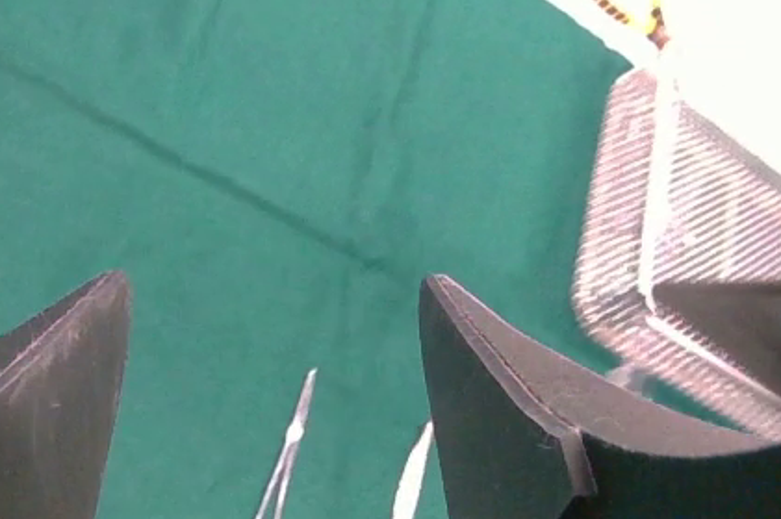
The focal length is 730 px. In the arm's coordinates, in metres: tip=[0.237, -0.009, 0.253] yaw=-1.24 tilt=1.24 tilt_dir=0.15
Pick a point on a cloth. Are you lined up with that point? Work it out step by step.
Cloth: pixel (64, 13)
Spot straight below the gripper: (63, 377)
Error right in the picture ≈ -0.020 m
Error up in the picture ≈ 0.197 m
Picture right, in the arm's axes = (cos(yaw), sin(yaw)) = (cos(-1.24), sin(-1.24)) = (0.325, -0.946)
Picture up, in the arm's axes = (-sin(yaw), cos(yaw)) = (0.946, 0.325)
Move = error right × picture right + error up × picture up = -0.020 × (0.325, -0.946) + 0.197 × (0.946, 0.325) = (0.180, 0.083) m
Goal = tip + move = (0.237, -0.009) + (0.180, 0.083) = (0.417, 0.074) m
Length of the move = √(0.180² + 0.083²) = 0.198 m
Lined up (within 0.02 m)? 0.198 ≥ 0.02, so no
